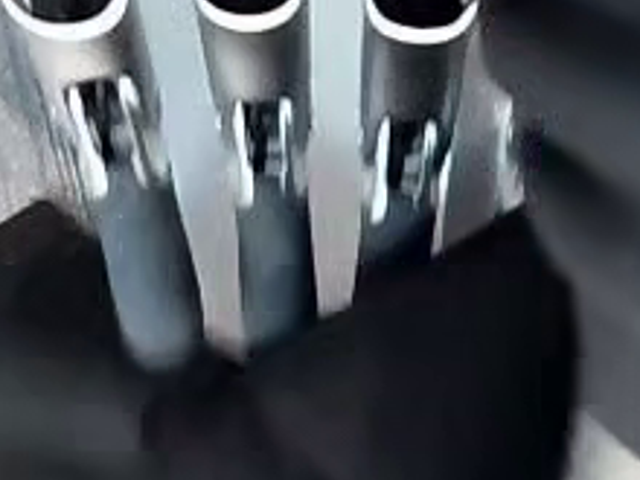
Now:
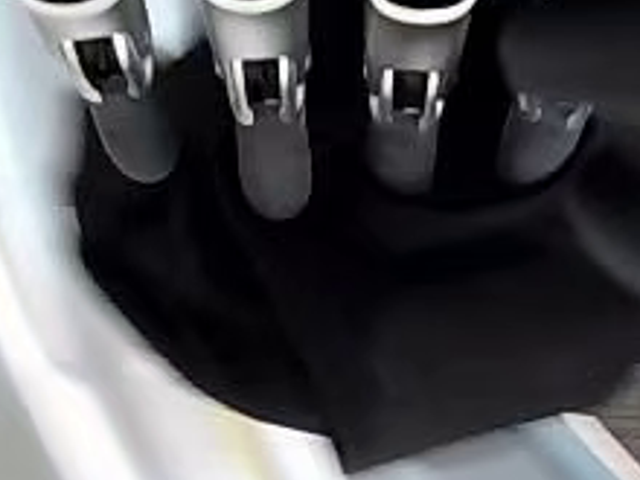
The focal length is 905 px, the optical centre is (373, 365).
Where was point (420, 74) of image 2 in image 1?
on the gripper
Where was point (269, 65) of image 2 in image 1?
on the gripper
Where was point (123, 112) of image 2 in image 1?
on the gripper
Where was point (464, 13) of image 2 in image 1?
on the gripper
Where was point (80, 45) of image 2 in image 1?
on the gripper
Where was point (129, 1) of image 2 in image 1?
on the gripper
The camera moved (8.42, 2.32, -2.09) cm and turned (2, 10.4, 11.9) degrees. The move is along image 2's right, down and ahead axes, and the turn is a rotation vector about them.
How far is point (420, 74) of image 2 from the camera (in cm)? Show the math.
Same point in image 1: it moves with the camera, so can't triangulate
Depth by eye ≈ 13.4 cm
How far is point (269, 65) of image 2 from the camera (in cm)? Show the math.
Same point in image 1: it moves with the camera, so can't triangulate
Depth by eye ≈ 13.7 cm
